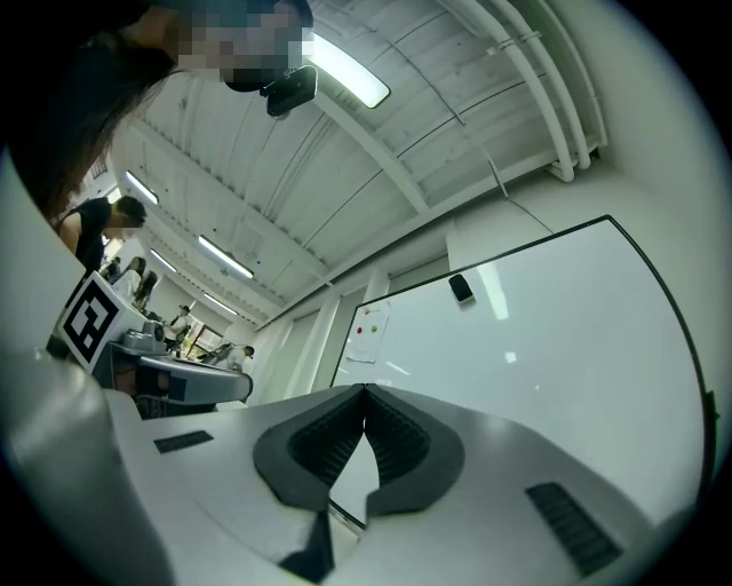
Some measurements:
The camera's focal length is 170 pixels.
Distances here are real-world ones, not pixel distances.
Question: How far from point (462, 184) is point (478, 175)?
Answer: Approx. 16 cm

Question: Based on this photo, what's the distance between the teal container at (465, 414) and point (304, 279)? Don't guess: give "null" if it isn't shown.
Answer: null

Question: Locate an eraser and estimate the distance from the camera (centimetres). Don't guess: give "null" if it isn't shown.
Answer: (460, 287), 53 cm

